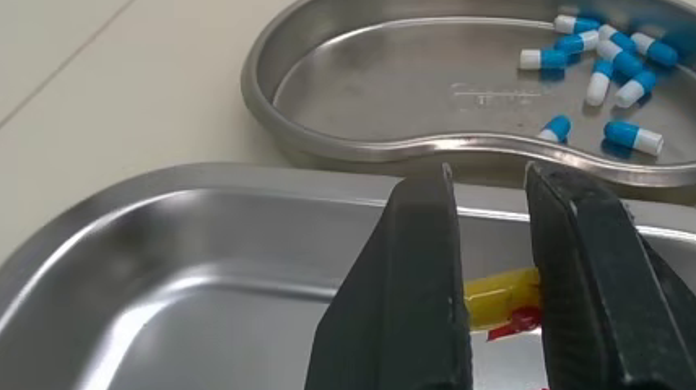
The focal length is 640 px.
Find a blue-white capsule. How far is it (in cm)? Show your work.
Location: (659, 52)
Endpoints: (630, 38), (677, 61)
Size in the image = √((677 − 630)² + (61 − 38)²) = 52 px
True size ≈ 2.1 cm
Depth = focal length × true size ÷ size in the image = 640 × 2.1 ÷ 52 = 25.8 cm
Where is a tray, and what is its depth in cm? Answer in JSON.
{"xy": [386, 69], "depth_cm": 25.4}
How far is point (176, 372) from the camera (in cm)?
16.4
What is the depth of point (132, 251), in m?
0.179
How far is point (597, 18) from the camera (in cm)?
26.7
